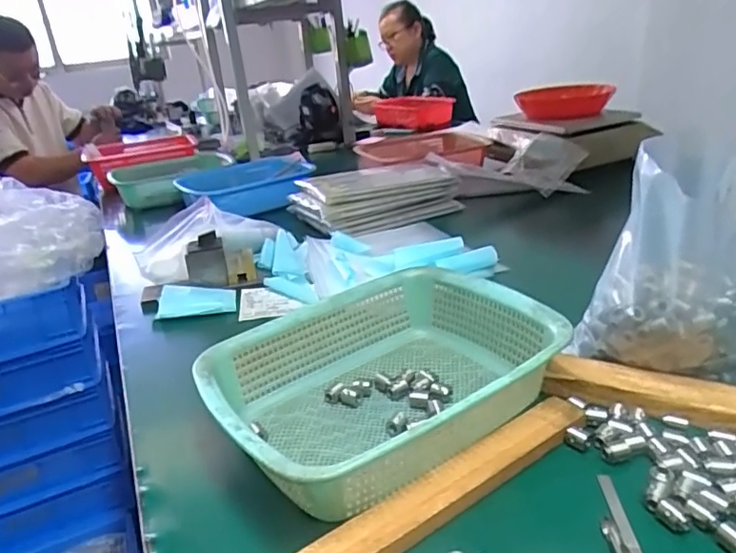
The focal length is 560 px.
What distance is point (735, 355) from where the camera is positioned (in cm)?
50.4

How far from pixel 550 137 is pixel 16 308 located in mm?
1037

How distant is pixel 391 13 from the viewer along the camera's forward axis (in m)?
1.91

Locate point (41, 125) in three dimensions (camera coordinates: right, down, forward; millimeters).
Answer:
(-1128, -521, 1889)

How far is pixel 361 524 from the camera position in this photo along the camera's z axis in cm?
39.3

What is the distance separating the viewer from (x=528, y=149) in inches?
45.04

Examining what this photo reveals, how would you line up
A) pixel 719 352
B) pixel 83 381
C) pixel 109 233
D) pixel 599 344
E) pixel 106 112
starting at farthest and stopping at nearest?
pixel 106 112 → pixel 109 233 → pixel 83 381 → pixel 599 344 → pixel 719 352

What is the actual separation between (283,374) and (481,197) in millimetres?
672

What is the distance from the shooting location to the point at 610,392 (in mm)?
514

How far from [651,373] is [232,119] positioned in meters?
2.28

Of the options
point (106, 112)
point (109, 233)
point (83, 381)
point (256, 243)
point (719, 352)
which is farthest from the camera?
point (106, 112)

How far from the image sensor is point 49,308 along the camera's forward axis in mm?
968

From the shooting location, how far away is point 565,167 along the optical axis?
1.10m

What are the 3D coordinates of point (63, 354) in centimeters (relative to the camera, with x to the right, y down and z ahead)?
(-55.8, 14.2, 100.3)

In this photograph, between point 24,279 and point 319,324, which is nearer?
point 319,324

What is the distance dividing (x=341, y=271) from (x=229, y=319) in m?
0.17

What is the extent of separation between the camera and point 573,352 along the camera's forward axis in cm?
58.3

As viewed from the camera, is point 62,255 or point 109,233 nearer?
point 62,255

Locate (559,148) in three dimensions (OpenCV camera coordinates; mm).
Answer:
(371, -249, 1115)

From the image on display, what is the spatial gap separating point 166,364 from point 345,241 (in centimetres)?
35.2

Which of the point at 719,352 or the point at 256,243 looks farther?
the point at 256,243

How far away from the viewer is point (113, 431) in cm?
109.1

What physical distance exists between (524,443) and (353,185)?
71.4cm
